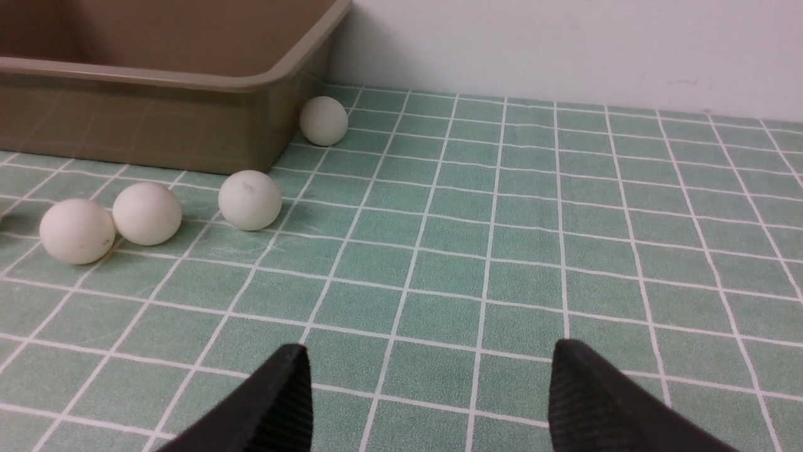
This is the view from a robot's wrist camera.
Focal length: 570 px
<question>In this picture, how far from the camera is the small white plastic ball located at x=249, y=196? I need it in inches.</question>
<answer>14.1</answer>
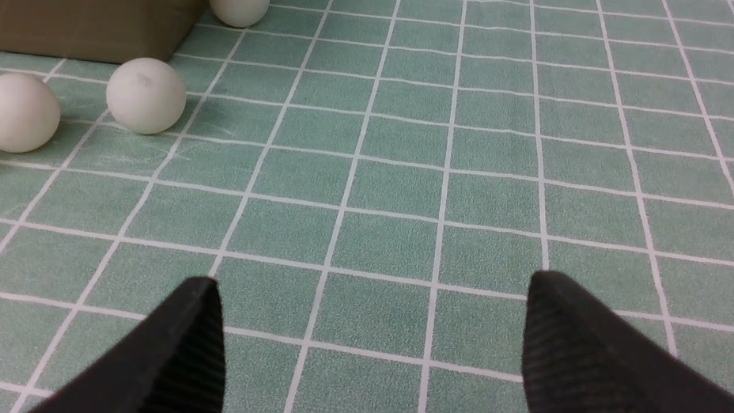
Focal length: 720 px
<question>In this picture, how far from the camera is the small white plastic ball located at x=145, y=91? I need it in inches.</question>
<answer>14.0</answer>
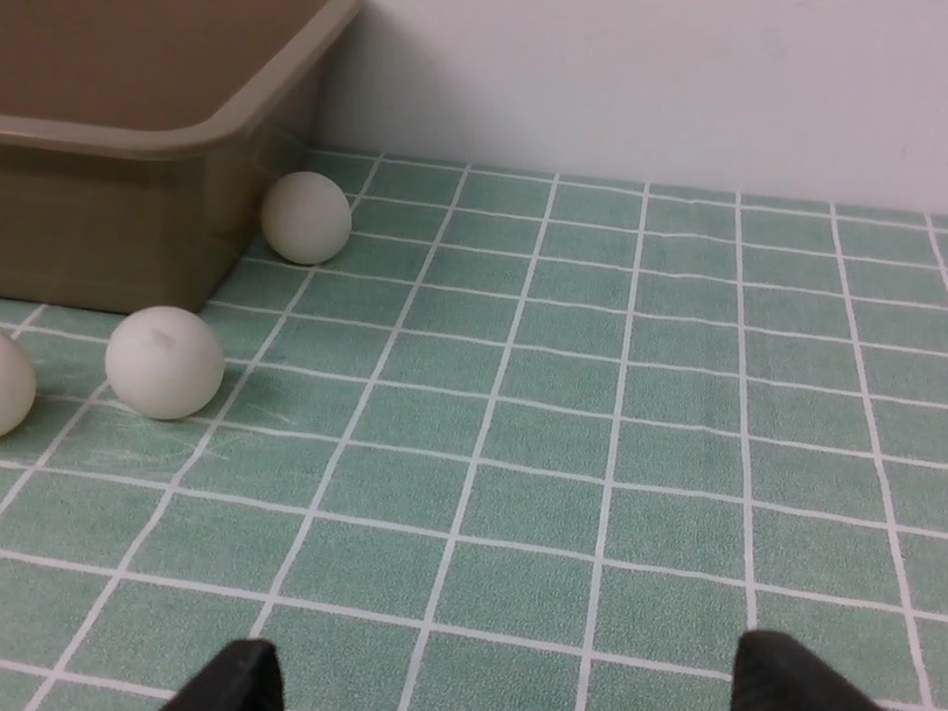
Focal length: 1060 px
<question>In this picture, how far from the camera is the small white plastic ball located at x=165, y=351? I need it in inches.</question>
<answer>13.9</answer>
